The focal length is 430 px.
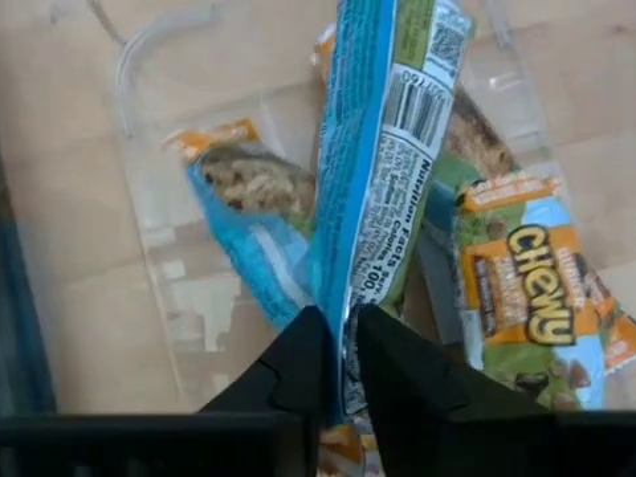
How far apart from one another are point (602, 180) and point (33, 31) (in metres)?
0.228

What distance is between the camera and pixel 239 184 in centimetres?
12.2

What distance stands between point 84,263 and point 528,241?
147 mm

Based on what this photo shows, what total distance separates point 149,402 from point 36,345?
0.043m

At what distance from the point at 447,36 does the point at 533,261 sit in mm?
66

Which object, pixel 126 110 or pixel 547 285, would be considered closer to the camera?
pixel 547 285

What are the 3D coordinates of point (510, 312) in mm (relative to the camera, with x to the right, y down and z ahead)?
(53, 20, 121)

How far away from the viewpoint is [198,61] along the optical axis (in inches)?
6.42

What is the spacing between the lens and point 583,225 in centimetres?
16.9

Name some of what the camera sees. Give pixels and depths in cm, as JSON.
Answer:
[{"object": "blue bar", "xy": [380, 174], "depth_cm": 10.4}]

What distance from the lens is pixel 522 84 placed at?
0.172 meters

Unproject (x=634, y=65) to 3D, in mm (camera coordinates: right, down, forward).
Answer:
(127, -69, 177)

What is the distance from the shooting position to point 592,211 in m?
0.170

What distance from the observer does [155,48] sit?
162 millimetres

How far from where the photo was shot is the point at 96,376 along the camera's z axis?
0.484 feet

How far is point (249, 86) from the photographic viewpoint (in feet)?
0.536

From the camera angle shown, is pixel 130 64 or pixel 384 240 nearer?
pixel 384 240

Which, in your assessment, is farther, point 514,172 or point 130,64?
point 130,64
